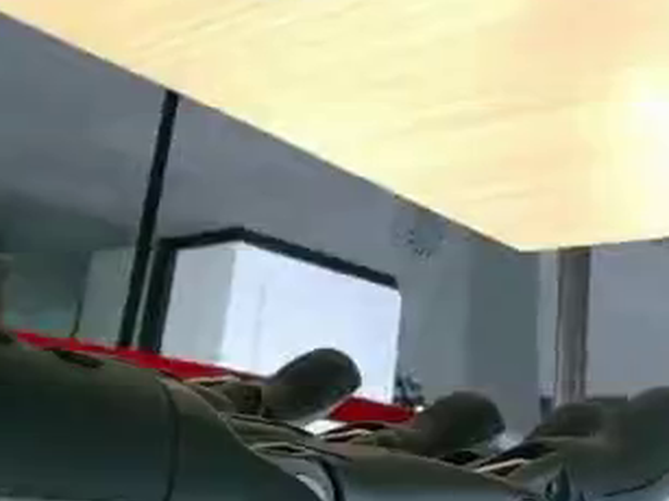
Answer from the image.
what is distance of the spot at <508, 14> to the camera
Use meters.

0.401 meters

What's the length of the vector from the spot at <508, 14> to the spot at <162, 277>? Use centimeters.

380.1 centimeters

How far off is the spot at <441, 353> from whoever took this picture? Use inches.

63.5 inches

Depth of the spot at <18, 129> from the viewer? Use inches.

119.5 inches

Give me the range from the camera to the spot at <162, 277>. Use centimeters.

411.5 centimeters

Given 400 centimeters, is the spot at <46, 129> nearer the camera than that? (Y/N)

Y

